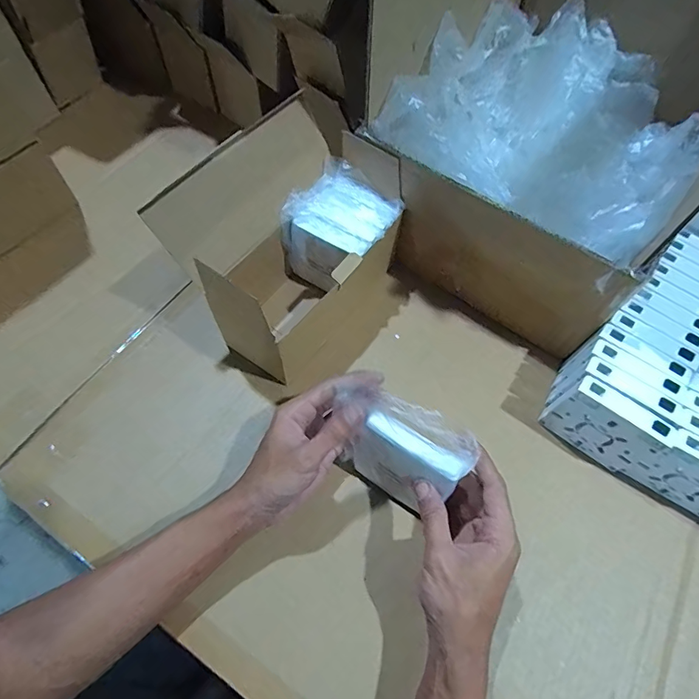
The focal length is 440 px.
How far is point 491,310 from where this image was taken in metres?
0.513

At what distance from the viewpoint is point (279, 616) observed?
37.8cm

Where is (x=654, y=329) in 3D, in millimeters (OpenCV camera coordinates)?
(296, -19, 427)

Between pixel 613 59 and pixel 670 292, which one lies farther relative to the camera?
pixel 613 59

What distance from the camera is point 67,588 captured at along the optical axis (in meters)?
0.328

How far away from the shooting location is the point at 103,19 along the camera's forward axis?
26.20 inches

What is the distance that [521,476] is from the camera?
440mm

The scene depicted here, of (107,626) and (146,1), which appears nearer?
(107,626)

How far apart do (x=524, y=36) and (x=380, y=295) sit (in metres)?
0.340

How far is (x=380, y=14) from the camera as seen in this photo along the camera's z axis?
36.1 cm

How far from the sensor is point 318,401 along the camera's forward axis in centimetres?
37.9

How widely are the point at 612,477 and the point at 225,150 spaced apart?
491mm

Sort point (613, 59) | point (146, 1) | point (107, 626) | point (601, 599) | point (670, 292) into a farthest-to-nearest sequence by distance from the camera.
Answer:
point (146, 1), point (613, 59), point (670, 292), point (601, 599), point (107, 626)

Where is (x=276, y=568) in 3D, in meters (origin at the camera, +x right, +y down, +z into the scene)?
(-0.065, 0.195, 0.393)

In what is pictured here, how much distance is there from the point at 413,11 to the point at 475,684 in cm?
53.6

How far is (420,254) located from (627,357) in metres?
0.237

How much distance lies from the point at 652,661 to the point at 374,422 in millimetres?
313

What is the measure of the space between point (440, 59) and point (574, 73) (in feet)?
0.494

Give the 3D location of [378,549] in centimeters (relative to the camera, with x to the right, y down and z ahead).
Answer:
(2.7, 18.3, 40.3)

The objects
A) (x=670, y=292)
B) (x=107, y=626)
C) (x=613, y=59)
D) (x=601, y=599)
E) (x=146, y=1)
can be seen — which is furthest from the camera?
(x=146, y=1)

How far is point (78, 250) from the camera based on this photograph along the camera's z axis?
0.590 metres

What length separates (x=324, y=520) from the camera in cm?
41.3
